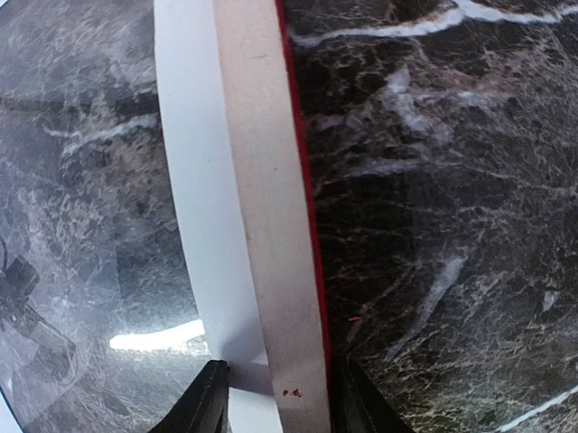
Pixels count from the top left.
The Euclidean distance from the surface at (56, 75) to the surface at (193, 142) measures 8 cm.
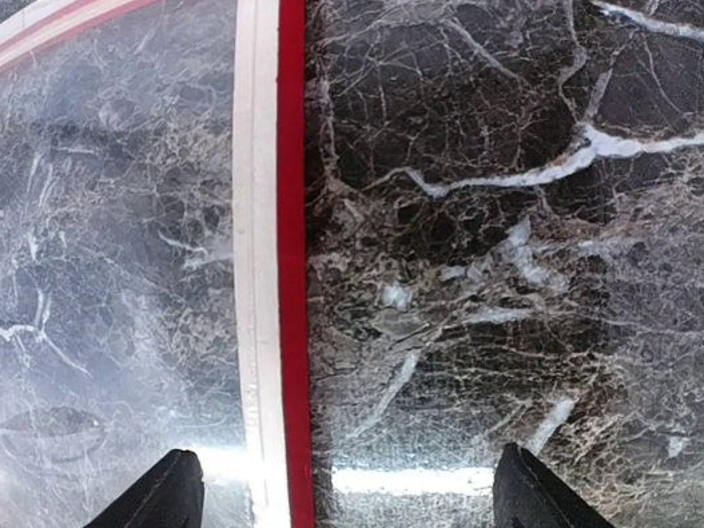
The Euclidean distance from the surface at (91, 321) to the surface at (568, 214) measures 21 cm.
